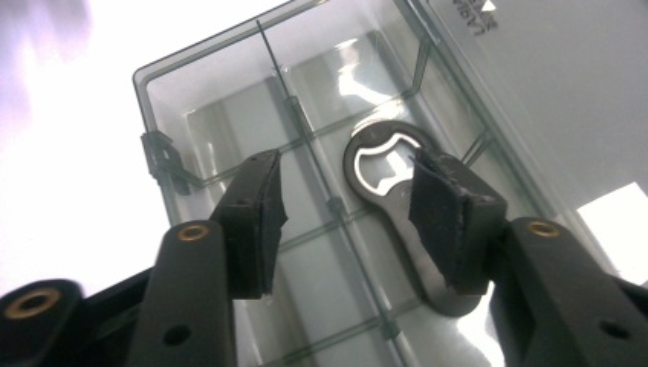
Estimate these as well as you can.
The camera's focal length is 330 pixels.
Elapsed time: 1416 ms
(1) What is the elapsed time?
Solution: The elapsed time is 1416 ms.
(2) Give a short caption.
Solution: Gripper above a bottle opener in a clear box
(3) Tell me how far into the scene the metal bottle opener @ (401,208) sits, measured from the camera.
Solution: about 6.1 inches
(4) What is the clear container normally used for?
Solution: Storing and sorting small items
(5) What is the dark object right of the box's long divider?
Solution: It is a bottle opener.
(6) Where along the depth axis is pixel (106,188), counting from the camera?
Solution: about 7.5 inches
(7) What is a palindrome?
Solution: A palindrome is a word or phrase that reads the same forwards and backwards.
